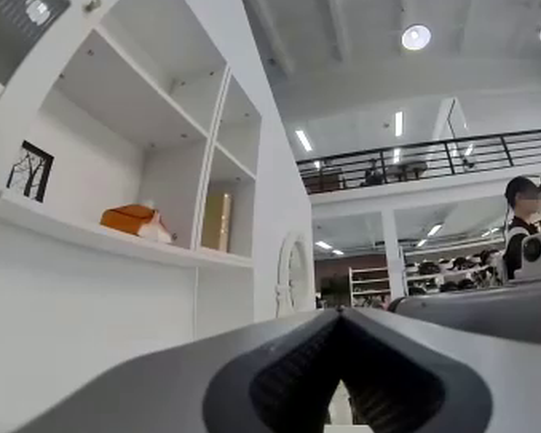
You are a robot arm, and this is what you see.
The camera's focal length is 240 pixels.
I wonder if the orange pack located at (133,219) is further away from the camera than pixel (326,31). No.
Can you tell me whether pixel (107,136) or pixel (533,87) is closer to the camera? Pixel (107,136).
From this vantage point, how far off is pixel (399,275) (metres)? About 3.55 m.
Is distance camera to pixel (513,19) smaller than 1 m? No.
Of pixel (538,168) and pixel (187,165), which has the smaller depth? Pixel (187,165).
